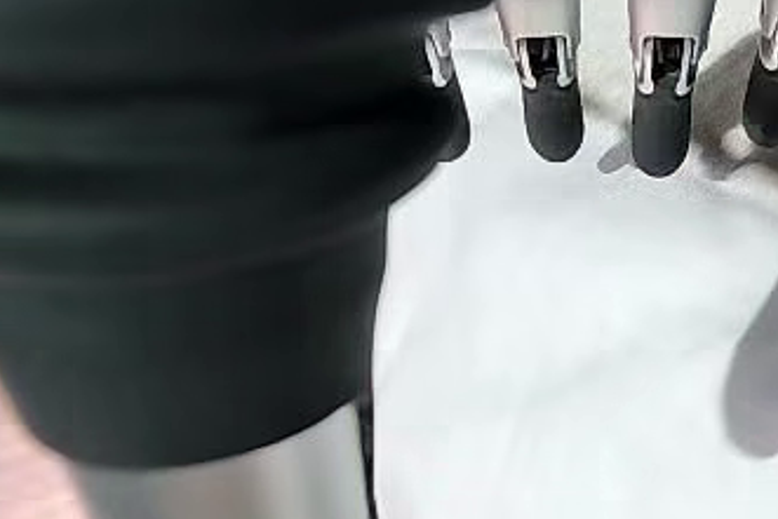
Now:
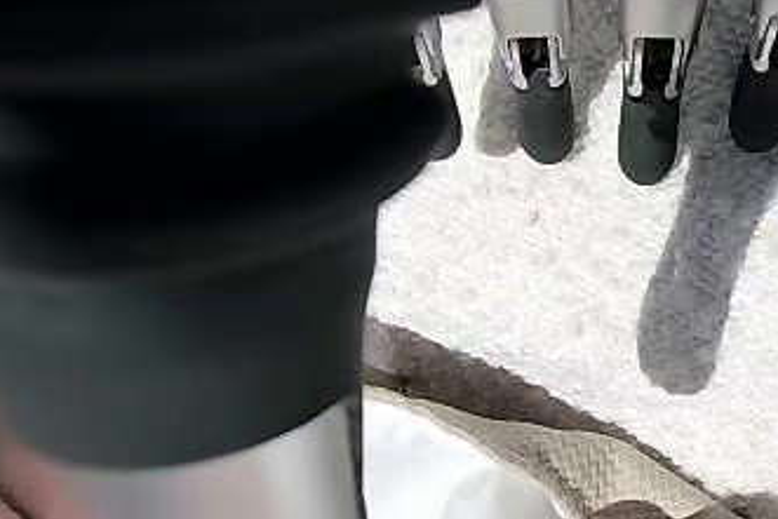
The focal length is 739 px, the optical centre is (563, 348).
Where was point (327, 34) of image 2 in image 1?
on the gripper
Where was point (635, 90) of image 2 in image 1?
on the gripper
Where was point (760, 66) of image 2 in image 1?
on the gripper
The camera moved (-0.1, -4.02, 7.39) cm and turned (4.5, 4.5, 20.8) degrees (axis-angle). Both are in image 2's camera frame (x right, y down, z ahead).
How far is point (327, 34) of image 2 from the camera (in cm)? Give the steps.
In image 1: it moves with the camera, so can't triangulate
Estimated depth ≈ 4.9 cm
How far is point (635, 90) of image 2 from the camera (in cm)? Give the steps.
In image 1: it moves with the camera, so can't triangulate
Estimated depth ≈ 15.2 cm
